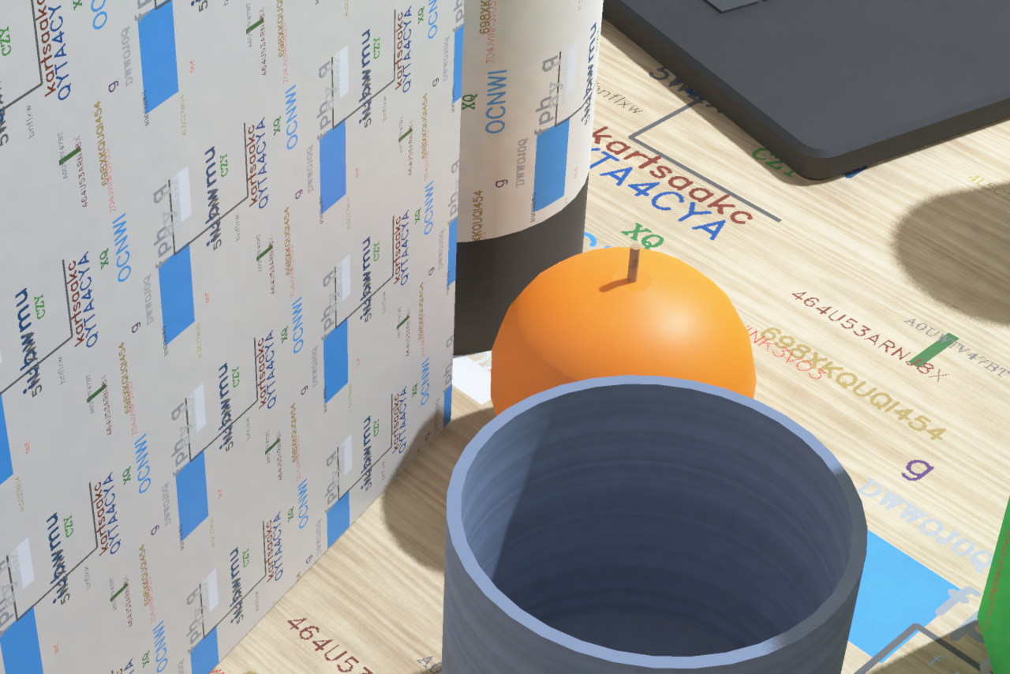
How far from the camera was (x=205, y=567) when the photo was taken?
1.505 feet

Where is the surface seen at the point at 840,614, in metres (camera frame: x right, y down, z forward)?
(0.067, 0.055, 0.401)

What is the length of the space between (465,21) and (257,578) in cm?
14.8

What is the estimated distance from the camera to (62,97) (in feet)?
1.153

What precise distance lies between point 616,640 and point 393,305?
0.098m

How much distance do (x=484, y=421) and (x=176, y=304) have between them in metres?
0.161

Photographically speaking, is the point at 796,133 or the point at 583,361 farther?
the point at 796,133

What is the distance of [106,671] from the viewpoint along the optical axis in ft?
1.429

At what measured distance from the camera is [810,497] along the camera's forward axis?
0.441 meters

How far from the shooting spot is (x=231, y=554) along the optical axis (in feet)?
1.534

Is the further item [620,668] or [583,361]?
[583,361]

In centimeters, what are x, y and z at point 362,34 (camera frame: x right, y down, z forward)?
(-3.1, -6.5, 43.6)

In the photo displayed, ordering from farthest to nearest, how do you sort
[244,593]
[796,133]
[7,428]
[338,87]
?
[796,133]
[244,593]
[338,87]
[7,428]

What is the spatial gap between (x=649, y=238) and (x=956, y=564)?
15.5 centimetres

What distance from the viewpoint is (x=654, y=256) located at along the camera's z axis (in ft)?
1.687

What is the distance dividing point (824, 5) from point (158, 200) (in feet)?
1.269

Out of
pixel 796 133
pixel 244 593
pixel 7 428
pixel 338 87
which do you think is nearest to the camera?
pixel 7 428

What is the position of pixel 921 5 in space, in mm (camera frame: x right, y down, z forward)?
(149, -118, 722)

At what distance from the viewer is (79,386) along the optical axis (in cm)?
38.8

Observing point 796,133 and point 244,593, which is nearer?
point 244,593

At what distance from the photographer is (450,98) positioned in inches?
19.04

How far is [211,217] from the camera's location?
408 mm

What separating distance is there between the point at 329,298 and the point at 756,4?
30.4 centimetres
